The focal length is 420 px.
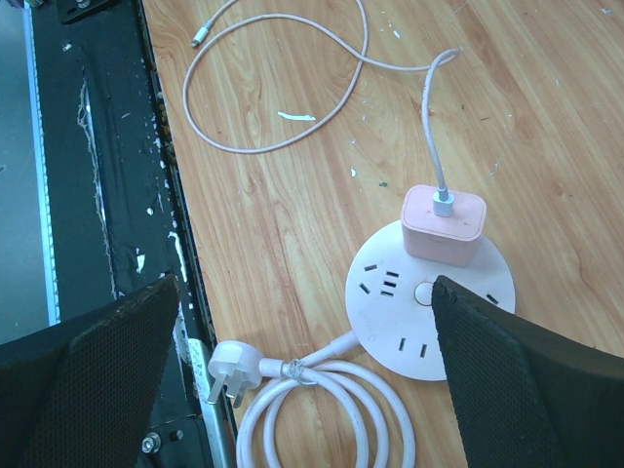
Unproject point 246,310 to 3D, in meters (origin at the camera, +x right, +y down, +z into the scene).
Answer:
(-0.048, 0.056, 0.311)

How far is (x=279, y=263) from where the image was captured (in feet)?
1.028

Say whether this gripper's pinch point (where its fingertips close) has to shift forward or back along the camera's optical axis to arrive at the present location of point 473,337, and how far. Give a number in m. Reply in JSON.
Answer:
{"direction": "back", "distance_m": 0.042}

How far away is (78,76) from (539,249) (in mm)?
443

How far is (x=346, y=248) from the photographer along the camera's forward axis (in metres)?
0.303

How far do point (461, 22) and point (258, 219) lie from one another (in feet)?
0.736

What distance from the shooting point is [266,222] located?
32.5cm

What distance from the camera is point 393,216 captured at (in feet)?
0.984

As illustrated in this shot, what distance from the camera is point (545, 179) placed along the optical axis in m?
0.279

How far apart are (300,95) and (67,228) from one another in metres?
0.235

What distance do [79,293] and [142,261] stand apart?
0.061 meters

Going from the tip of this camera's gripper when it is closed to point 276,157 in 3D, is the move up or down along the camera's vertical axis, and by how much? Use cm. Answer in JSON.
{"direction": "up", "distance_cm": 8.0}

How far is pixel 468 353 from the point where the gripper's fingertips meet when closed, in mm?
60

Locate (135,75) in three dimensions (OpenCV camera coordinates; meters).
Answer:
(-0.170, -0.152, 0.403)

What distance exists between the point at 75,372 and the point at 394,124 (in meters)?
0.281

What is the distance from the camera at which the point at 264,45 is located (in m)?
0.373

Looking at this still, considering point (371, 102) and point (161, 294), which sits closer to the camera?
point (161, 294)

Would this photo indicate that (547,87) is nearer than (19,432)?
No

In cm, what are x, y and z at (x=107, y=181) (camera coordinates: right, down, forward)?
(-18.2, -4.7, 37.6)

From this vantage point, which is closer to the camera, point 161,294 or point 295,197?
point 161,294

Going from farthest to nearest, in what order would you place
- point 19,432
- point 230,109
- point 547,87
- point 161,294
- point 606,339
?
point 230,109 > point 547,87 > point 606,339 > point 161,294 > point 19,432

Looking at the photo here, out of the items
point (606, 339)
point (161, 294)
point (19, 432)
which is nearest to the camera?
point (19, 432)

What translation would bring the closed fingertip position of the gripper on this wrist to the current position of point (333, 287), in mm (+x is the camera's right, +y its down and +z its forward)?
(18, 19, 149)

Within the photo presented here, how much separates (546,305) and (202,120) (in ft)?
0.996

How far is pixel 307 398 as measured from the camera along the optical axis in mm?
282

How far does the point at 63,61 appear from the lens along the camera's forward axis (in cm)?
43.1

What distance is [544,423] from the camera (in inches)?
2.88
